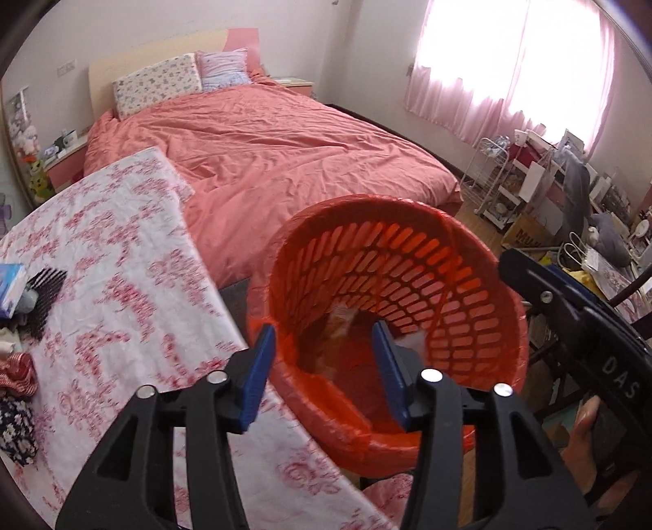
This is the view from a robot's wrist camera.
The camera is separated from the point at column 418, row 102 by 189.5 centimetres.
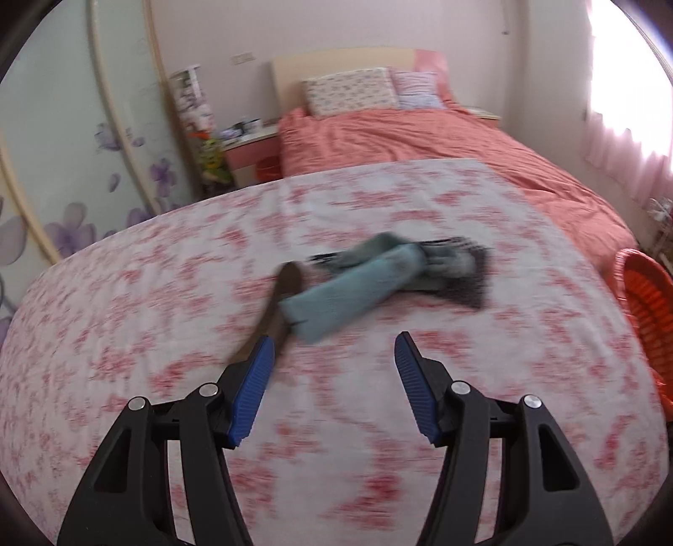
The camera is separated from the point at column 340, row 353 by 17.5 centimetres.
